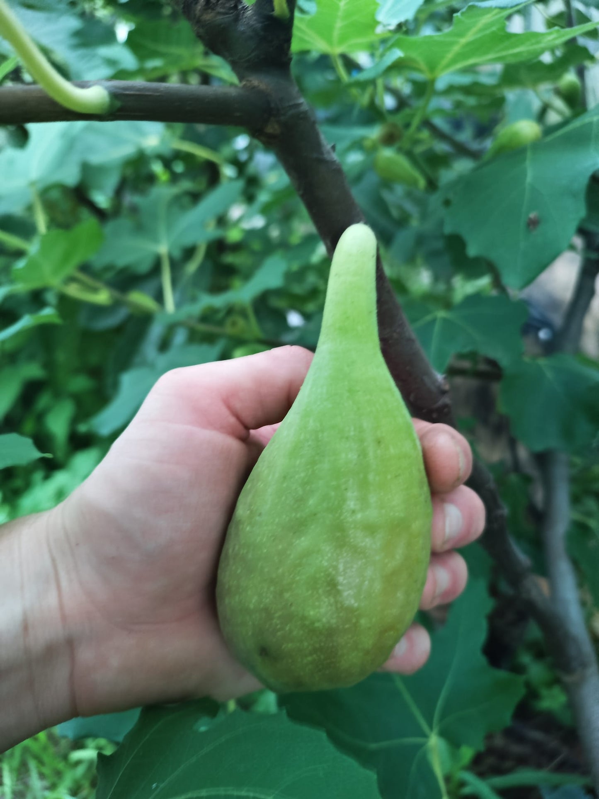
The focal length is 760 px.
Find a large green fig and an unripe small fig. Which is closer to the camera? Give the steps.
Large green fig: at (331, 509), depth ≈ 22.7 cm
Unripe small fig: at (515, 137), depth ≈ 33.9 cm
Compare the depths: 22.7 < 33.9
Closer: large green fig
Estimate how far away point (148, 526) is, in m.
0.283
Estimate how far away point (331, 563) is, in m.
0.227
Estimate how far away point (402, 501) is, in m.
0.233
